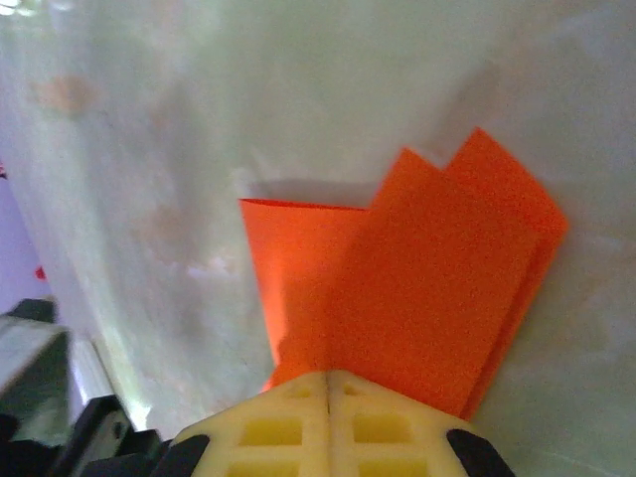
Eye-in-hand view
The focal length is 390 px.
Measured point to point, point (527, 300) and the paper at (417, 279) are two centimetres apart.
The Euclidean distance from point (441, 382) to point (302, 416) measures three centimetres.
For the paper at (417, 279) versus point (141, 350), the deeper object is point (141, 350).
